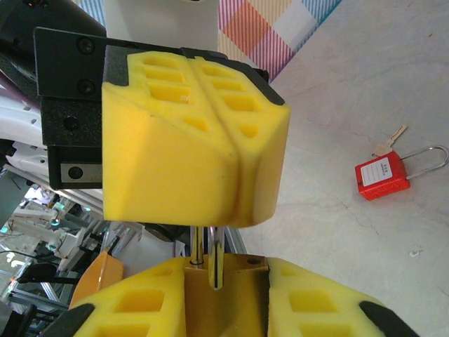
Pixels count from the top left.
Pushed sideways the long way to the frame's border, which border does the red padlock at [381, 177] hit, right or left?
left
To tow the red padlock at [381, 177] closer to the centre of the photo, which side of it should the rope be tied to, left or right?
left
